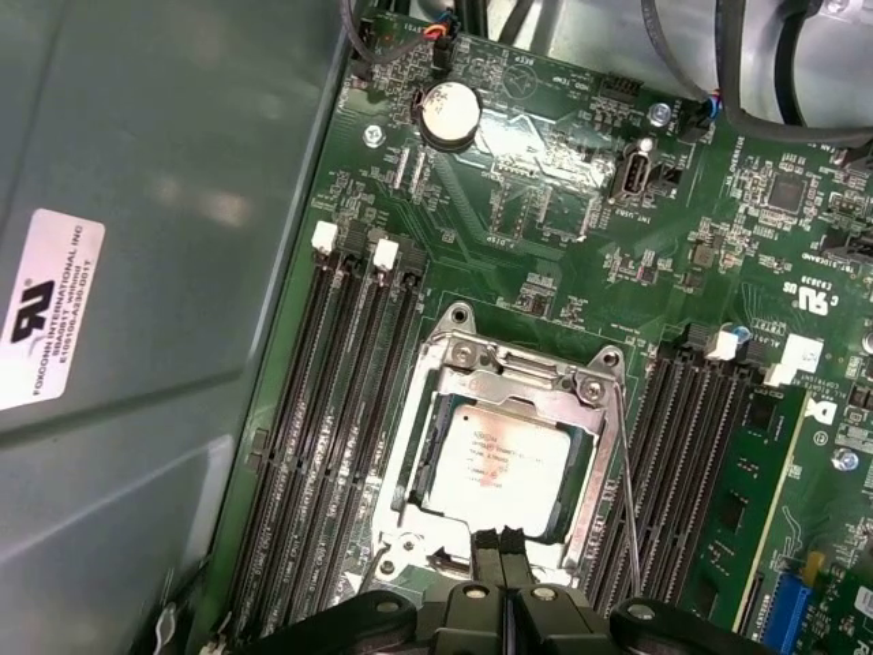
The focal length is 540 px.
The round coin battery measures 2 centimeters across.
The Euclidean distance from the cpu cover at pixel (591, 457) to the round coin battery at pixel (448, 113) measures 13 centimeters.
